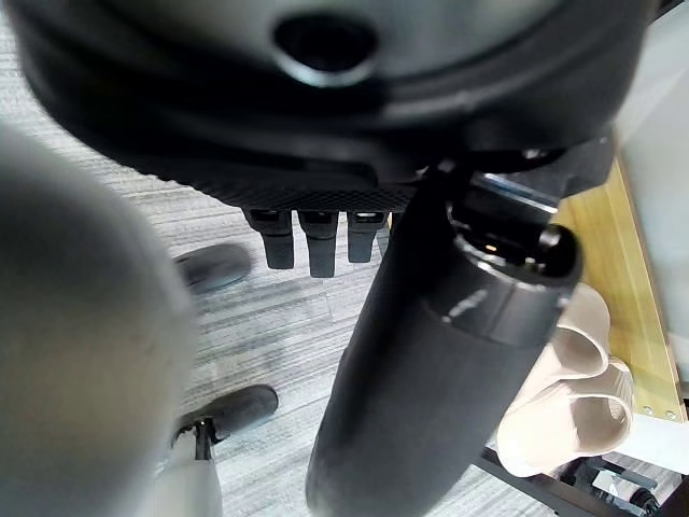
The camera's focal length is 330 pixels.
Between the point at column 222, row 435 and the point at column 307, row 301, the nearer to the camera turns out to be the point at column 222, row 435.
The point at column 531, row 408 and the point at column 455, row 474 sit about 376 millimeters from each other.
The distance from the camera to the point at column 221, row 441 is 532 millimeters.
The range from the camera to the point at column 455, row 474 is 78 millimeters.
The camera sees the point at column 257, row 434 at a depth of 576 millimeters.
